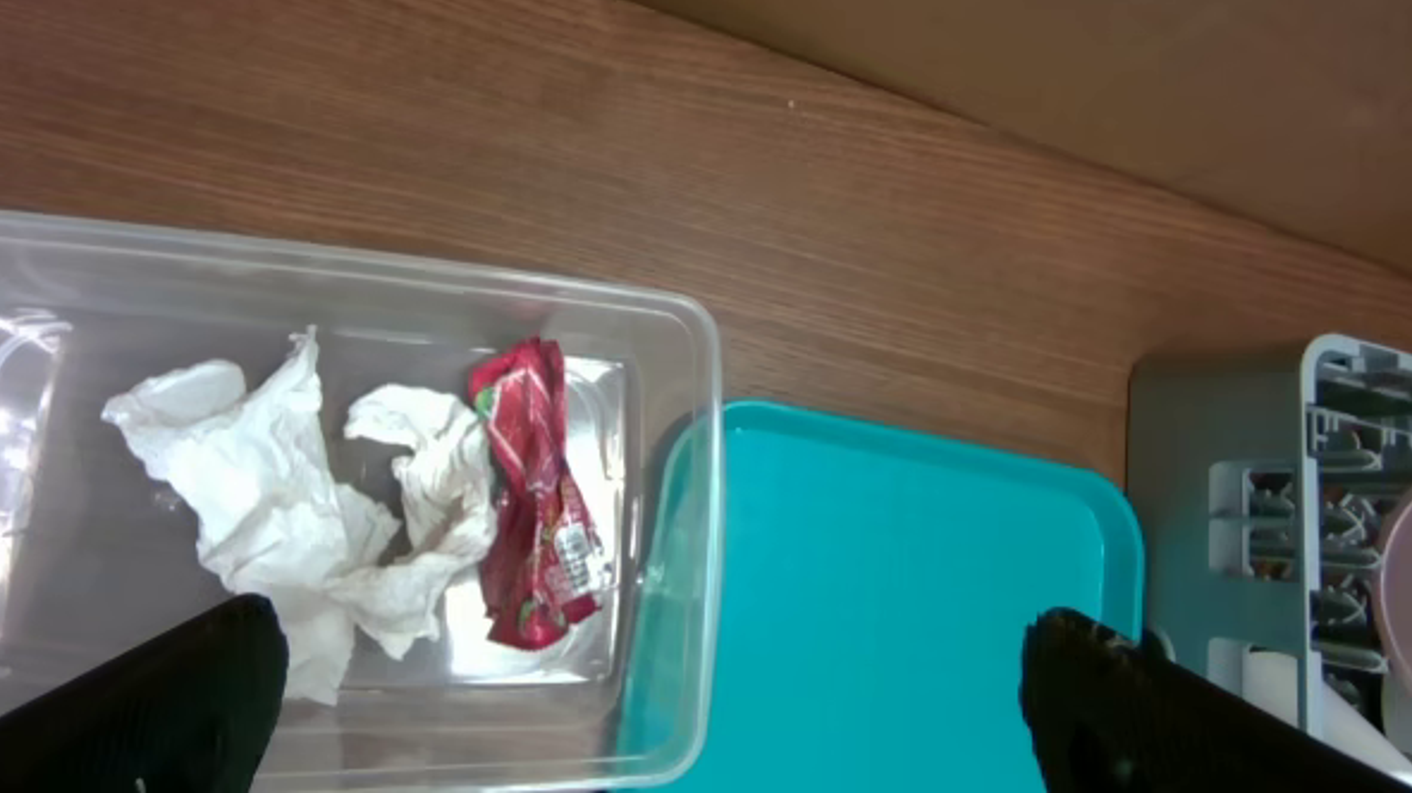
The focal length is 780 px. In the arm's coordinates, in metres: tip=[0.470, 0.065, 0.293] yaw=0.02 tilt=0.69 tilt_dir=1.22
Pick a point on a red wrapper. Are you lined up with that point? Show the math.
Red wrapper: at (541, 569)
Going straight down, the gripper lands at: (488, 539)
Gap right in the picture ≈ 0.024 m
Gap up in the picture ≈ -0.012 m
Picture right, in the arm's axes = (cos(yaw), sin(yaw)) = (cos(0.02), sin(0.02)) = (1.000, 0.020)
Picture up, in the arm's axes = (-sin(yaw), cos(yaw)) = (-0.020, 1.000)
Move = gap right × picture right + gap up × picture up = 0.024 × (1.000, 0.020) + (-0.012) × (-0.020, 1.000) = (0.024, -0.012) m
New position = tip + move = (0.470, 0.065) + (0.024, -0.012) = (0.494, 0.053) m
Length of the move = √(0.024² + (-0.012)²) = 0.027 m
Lined up (within 0.02 m)? 0.027 ≥ 0.02, so no
